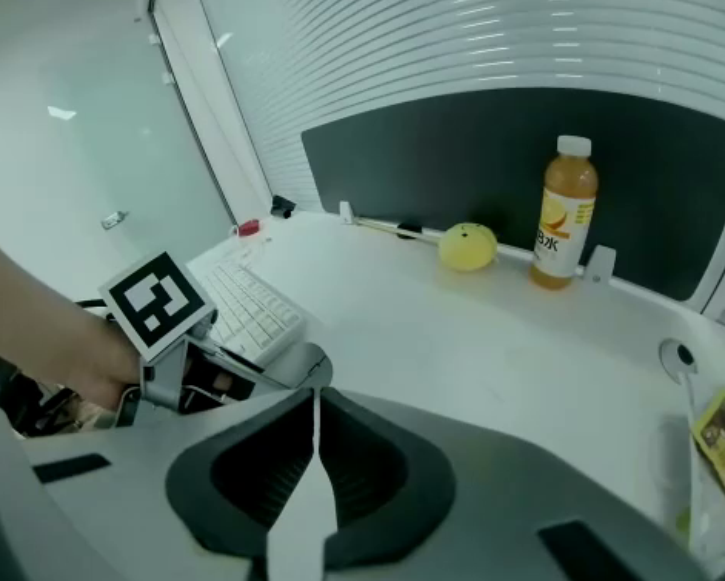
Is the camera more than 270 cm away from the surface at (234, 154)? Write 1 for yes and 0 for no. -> 0
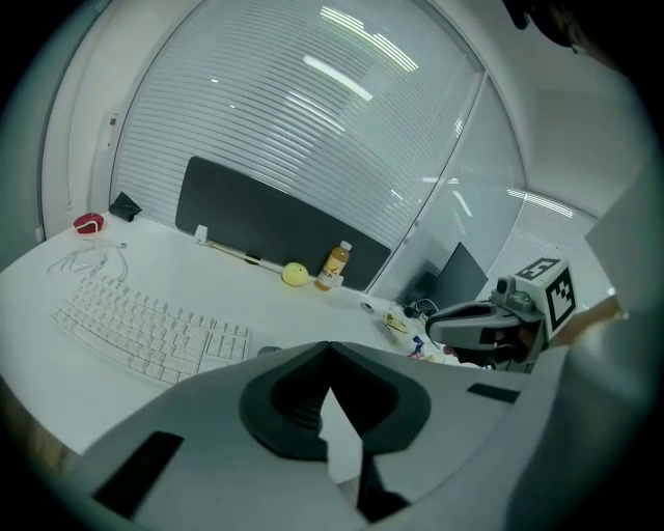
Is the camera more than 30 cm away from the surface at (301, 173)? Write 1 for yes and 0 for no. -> 1
